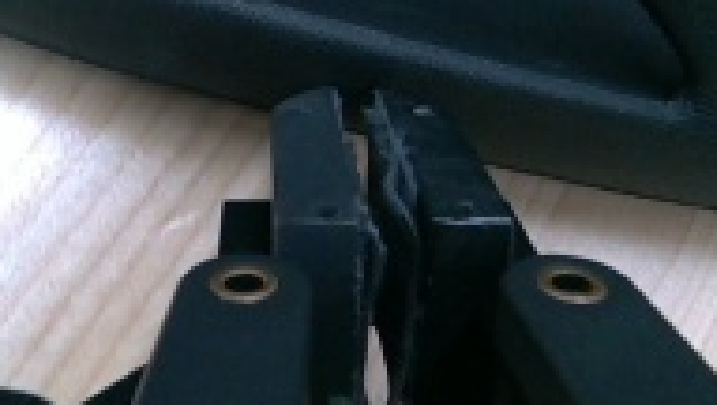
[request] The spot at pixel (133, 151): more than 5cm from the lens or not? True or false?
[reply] True
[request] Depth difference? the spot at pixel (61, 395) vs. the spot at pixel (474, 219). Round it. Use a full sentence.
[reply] How much farther the spot at pixel (61, 395) is than the spot at pixel (474, 219) from the camera: 3cm.
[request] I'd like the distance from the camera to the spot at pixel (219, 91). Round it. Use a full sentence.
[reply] From the look of it, the spot at pixel (219, 91) is 11cm from the camera.
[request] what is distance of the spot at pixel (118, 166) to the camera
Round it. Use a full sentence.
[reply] From the look of it, the spot at pixel (118, 166) is 11cm from the camera.
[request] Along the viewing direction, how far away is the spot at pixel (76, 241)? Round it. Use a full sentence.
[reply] The estimated depth of the spot at pixel (76, 241) from the camera is 11cm.
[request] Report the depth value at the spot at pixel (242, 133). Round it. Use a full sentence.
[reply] The distance from the camera to the spot at pixel (242, 133) is 12cm.
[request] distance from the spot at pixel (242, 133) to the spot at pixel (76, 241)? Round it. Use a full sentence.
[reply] The spot at pixel (76, 241) lies at a distance from the spot at pixel (242, 133) of about 3cm.
